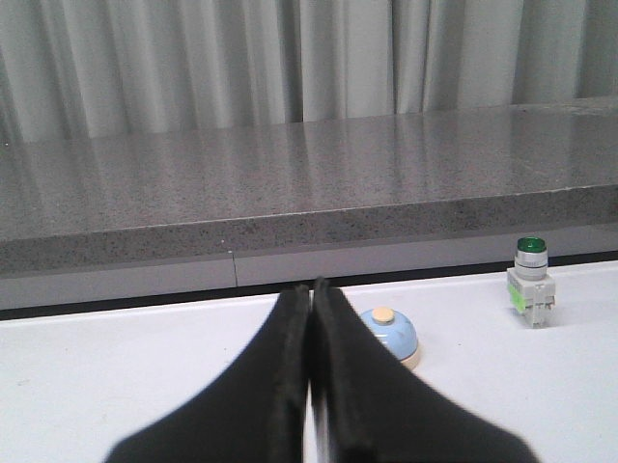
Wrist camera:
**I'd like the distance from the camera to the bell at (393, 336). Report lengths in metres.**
The depth is 0.400 m.

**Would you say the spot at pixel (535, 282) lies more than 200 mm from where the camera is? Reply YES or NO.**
YES.

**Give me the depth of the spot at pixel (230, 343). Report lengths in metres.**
Roughly 0.462 m.

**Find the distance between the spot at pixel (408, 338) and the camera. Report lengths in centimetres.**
Close to 40.4 cm.

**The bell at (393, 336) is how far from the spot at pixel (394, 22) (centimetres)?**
The distance is about 86.7 cm.

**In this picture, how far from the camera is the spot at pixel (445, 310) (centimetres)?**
Looks like 48.8 cm.

